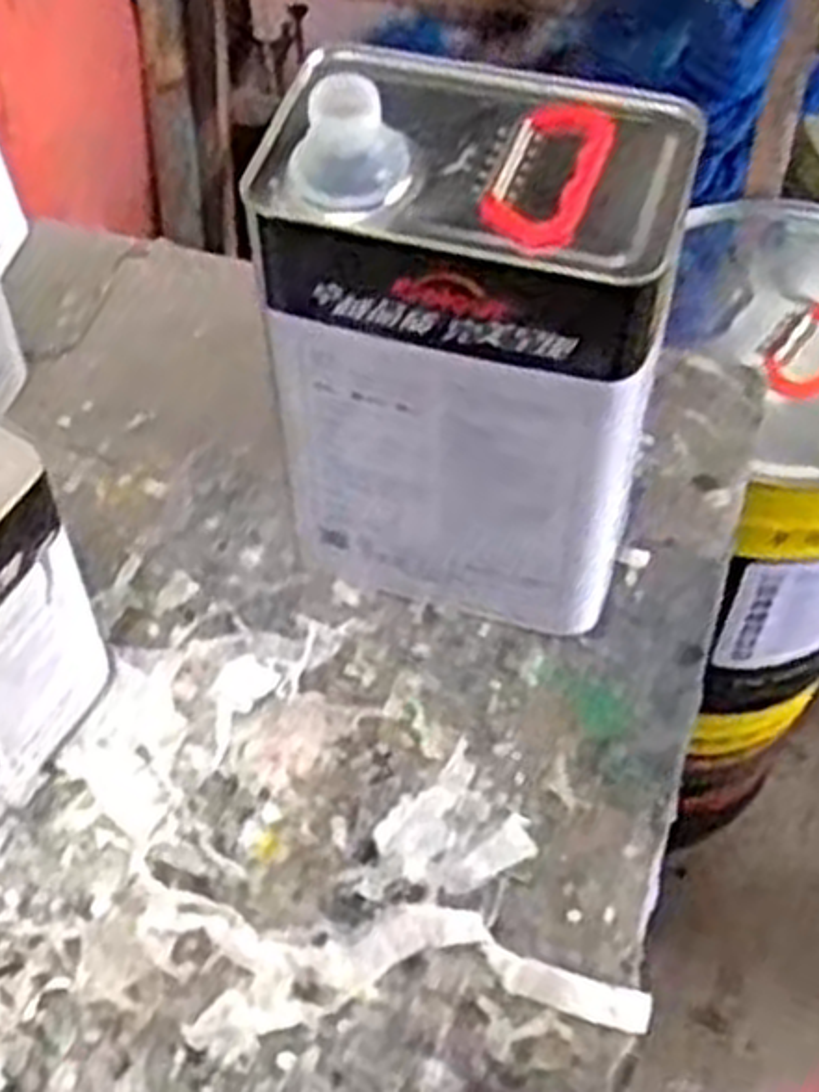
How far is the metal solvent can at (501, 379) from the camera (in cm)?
66.0
